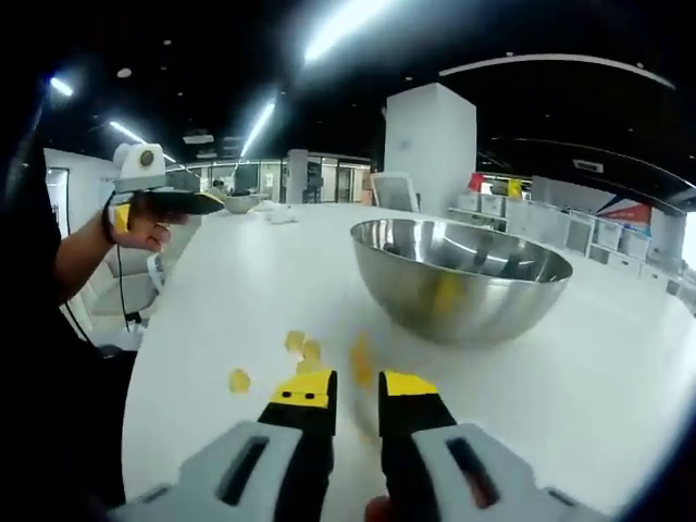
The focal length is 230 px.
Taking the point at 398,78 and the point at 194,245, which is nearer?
the point at 194,245

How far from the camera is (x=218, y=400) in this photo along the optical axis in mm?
105

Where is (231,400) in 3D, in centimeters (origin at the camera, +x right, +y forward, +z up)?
(-8.1, 10.8, -8.8)

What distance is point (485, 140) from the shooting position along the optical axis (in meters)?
4.513

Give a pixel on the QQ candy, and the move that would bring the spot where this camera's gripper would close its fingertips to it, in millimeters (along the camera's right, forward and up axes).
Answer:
[309,350], offset (-51, 41, -15)

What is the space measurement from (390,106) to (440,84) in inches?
38.76

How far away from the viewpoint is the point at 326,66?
234.9 centimetres

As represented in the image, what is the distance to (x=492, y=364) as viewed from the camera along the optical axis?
151 mm

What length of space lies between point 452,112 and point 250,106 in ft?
12.218

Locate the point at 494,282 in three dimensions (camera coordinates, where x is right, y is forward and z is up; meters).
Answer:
(0.064, 0.097, -0.010)

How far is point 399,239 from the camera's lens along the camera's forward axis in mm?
249

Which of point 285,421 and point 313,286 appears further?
point 313,286

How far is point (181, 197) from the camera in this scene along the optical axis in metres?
0.204

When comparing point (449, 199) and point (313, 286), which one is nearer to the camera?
point (313, 286)

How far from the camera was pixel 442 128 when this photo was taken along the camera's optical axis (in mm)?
2534

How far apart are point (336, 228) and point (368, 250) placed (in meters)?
0.583

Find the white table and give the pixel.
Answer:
(608, 369)

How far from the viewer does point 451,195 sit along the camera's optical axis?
9.479 feet

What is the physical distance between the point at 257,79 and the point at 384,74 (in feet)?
6.502
